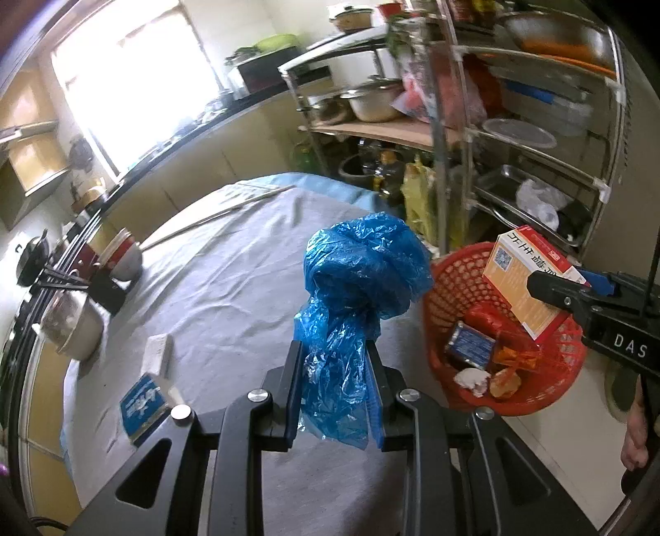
Find the difference in distance from the camera, the spot at <212, 155> versus the spot at <308, 334>. Answer in m.
=> 1.139 m
Give the depth of the spot at <150, 201> relative to the camera. Answer in m.
=> 1.203 m
Give the depth of the spot at <363, 245> relative to the camera. Answer in m.
=> 0.124 m
Has the spot at <245, 292> got more than 0.5 m of space between it and the camera?
=> No
